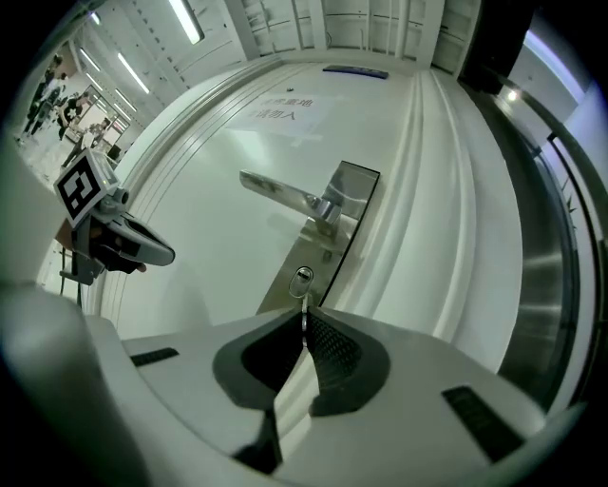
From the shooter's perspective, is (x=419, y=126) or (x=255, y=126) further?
(x=255, y=126)

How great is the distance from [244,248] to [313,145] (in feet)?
0.781

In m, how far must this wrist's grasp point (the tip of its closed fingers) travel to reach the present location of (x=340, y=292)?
0.080

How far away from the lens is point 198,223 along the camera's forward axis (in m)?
0.246

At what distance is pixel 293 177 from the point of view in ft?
0.791

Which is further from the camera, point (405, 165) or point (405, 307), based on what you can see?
point (405, 165)

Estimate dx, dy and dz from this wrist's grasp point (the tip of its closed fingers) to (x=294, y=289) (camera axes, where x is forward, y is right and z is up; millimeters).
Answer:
(70, -8, -10)

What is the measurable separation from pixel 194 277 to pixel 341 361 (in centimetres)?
26.3

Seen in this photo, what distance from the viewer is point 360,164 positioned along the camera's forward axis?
230 mm

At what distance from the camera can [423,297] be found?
0.116 metres

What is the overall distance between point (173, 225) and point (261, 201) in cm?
23.1

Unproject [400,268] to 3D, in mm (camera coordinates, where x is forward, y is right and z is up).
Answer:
(138, 102, -31)

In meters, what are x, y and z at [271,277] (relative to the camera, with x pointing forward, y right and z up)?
(0.195, -0.049, -0.053)

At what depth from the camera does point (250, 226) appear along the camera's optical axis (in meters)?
0.224

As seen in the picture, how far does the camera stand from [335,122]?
27.7 centimetres

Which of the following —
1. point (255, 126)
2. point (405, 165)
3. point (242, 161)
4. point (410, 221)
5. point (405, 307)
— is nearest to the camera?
point (405, 307)

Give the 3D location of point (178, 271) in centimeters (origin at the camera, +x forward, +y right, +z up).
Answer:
(22.2, -24.9, -6.2)

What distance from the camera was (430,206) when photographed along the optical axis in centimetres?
14.5

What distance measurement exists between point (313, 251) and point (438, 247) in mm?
151

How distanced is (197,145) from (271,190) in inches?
17.91

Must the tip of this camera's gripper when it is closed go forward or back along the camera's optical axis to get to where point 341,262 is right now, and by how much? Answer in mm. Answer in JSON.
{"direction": "forward", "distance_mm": 71}

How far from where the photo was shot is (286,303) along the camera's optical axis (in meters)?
0.173

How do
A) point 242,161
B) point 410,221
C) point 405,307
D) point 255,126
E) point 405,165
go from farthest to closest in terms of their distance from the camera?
1. point 255,126
2. point 242,161
3. point 405,165
4. point 410,221
5. point 405,307

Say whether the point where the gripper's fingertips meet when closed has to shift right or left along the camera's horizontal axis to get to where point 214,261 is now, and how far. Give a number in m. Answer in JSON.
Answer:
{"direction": "left", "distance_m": 0.147}

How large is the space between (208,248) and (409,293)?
0.299 metres

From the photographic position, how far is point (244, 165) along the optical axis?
0.891 feet

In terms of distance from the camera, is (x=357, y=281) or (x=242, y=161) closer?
(x=357, y=281)
